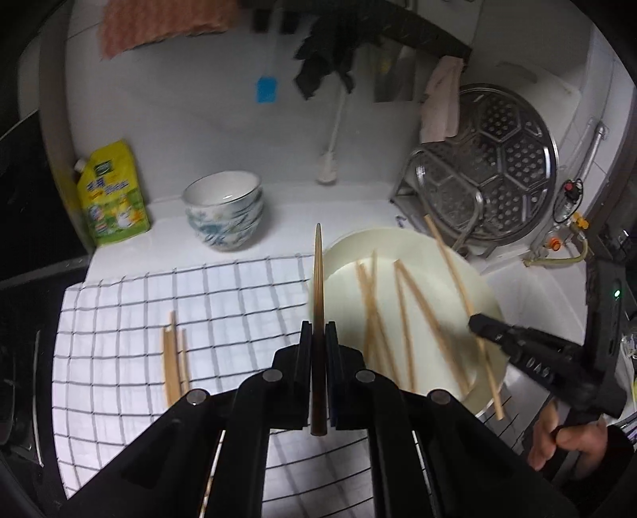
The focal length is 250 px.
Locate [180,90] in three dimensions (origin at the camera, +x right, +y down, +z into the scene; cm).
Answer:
(-20.9, -26.8, 25.2)

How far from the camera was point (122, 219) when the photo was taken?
1.066ft

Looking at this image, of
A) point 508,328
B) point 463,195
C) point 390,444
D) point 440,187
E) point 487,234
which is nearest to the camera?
point 390,444

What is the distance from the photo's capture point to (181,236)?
379 mm

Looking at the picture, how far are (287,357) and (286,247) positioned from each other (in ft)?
1.067

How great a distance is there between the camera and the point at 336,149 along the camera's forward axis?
434 millimetres

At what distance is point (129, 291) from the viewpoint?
27.7 centimetres

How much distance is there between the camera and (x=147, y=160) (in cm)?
31.1

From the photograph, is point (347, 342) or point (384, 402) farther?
point (347, 342)

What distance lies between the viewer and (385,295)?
34.2 cm

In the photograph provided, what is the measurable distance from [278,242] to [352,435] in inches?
12.36

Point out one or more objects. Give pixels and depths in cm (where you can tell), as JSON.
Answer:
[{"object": "brush", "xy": [331, 159], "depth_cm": 43.2}, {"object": "checked cloth", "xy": [131, 319], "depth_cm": 25.9}, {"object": "rack", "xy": [498, 171], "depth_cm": 31.1}, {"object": "cream plate", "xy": [418, 247], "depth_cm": 37.4}, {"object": "yellow refill pouch", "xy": [112, 195]}]

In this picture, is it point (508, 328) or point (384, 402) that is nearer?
point (384, 402)

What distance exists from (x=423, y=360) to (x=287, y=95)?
0.445m

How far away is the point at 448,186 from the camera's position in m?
0.415

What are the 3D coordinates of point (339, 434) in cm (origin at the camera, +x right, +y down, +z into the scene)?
(2.4, 18.9, 22.9)

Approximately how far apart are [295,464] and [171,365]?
0.184m

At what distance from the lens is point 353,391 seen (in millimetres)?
73
